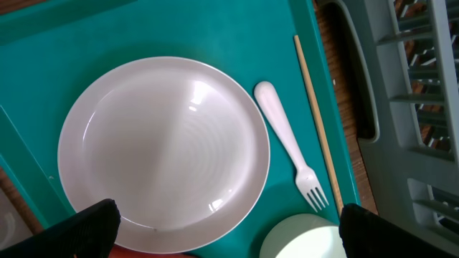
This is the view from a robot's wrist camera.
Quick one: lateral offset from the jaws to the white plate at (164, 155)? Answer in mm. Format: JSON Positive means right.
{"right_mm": -63}

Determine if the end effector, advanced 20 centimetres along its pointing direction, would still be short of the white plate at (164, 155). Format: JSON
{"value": false}

